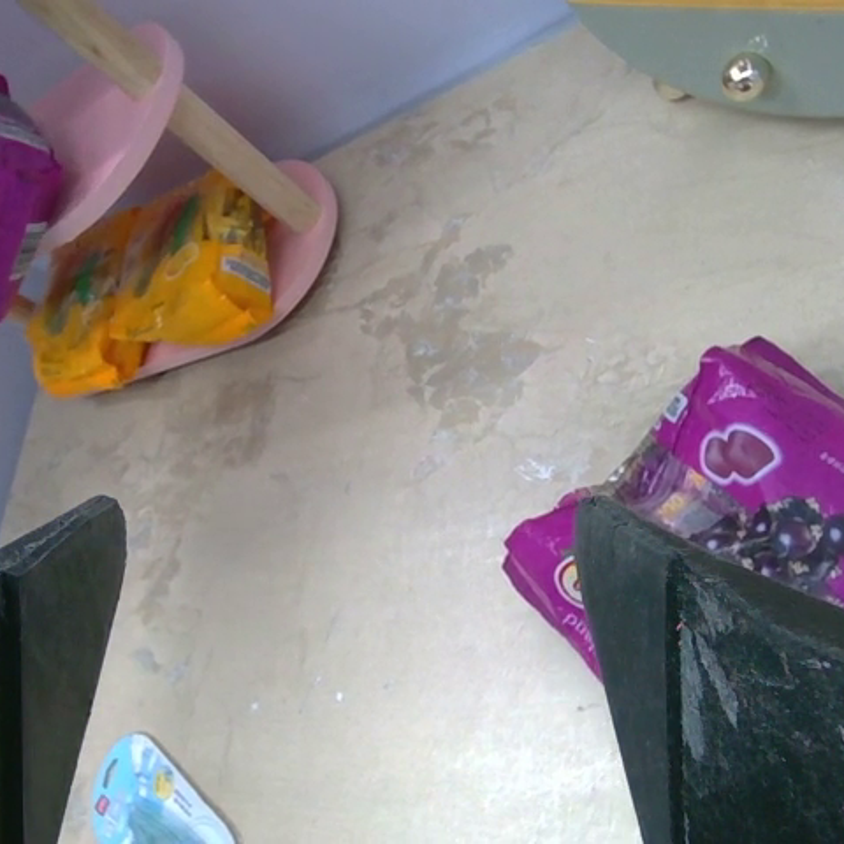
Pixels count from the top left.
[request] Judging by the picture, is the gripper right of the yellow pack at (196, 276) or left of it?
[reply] right
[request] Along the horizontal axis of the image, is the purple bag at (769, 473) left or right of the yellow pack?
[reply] right
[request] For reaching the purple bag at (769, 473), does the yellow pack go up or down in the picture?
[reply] down
